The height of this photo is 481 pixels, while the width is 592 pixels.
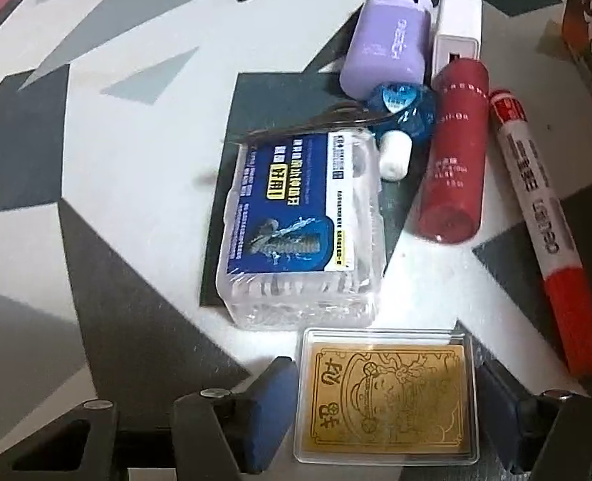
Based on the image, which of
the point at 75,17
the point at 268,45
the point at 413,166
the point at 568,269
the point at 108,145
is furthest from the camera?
the point at 75,17

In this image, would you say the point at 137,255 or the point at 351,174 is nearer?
the point at 351,174

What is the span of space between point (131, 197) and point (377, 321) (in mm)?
124

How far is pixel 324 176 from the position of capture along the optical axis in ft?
0.610

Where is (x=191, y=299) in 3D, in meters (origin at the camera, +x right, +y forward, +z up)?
(-0.039, 0.194, -0.022)

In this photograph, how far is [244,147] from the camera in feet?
0.667

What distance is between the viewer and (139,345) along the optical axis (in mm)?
184

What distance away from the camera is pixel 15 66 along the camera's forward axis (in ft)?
1.091

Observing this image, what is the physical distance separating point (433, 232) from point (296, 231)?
0.055 meters

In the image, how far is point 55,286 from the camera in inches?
8.09

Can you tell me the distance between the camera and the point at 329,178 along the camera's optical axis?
18.5cm

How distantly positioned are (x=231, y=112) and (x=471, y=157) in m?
0.124

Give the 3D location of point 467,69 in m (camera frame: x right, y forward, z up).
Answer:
(0.078, 0.230, 0.080)

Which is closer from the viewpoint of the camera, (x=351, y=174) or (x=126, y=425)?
(x=126, y=425)

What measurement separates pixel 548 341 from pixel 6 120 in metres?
0.312

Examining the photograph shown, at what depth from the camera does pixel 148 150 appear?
0.822 ft

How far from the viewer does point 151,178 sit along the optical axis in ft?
0.779
